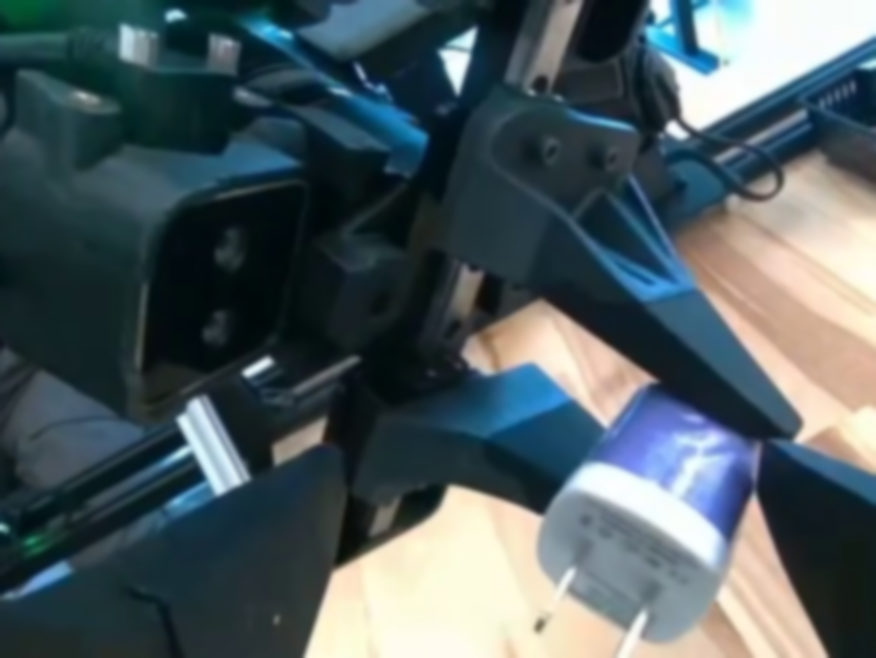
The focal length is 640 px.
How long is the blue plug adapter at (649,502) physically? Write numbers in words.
four centimetres
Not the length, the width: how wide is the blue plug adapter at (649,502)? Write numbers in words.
three centimetres
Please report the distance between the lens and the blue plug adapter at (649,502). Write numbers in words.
ten centimetres
